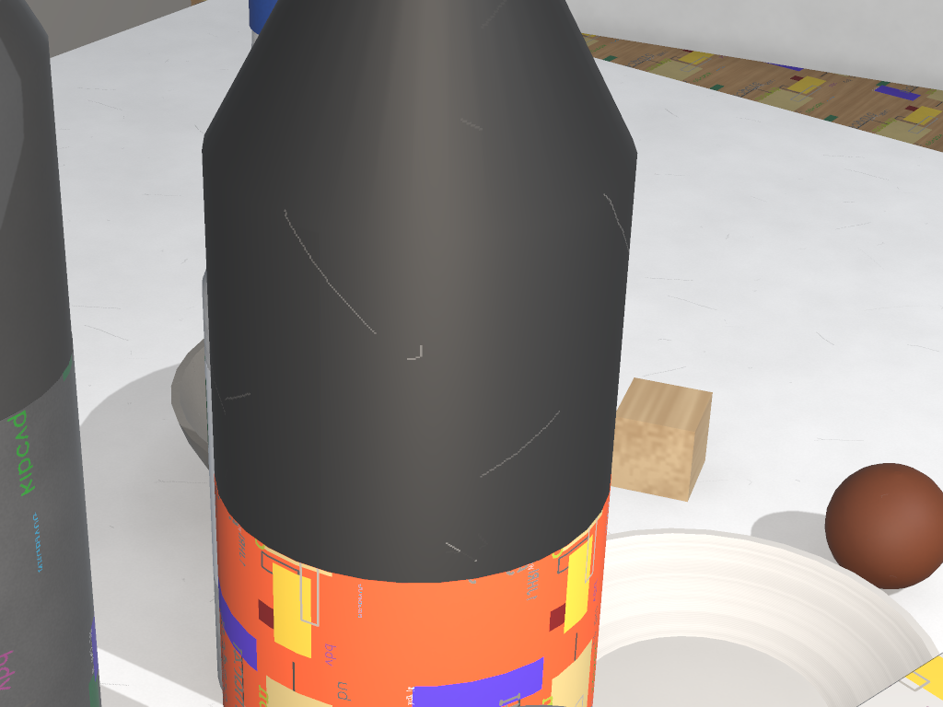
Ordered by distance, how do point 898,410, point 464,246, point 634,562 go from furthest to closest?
point 898,410 > point 634,562 > point 464,246

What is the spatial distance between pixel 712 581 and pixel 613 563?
33 mm

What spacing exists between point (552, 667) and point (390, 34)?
146 mm

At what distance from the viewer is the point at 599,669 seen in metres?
0.60

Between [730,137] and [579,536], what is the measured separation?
62.3 cm

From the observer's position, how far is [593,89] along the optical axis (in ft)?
1.22

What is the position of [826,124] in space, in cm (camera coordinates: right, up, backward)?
(18.9, 12.2, -101.7)

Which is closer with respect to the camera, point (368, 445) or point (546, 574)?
point (368, 445)

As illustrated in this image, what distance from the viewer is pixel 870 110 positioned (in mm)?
2854

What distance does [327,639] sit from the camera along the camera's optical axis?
0.40m

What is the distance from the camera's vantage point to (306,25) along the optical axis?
0.36 m

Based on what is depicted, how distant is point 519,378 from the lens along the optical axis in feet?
1.21

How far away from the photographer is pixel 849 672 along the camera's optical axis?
598 mm

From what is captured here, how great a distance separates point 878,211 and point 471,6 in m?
0.61

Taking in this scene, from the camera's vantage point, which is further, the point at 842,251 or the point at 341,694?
the point at 842,251

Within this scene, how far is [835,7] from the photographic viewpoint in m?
2.94

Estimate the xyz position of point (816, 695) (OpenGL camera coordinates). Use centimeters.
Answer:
(10.8, -10.7, -59.6)
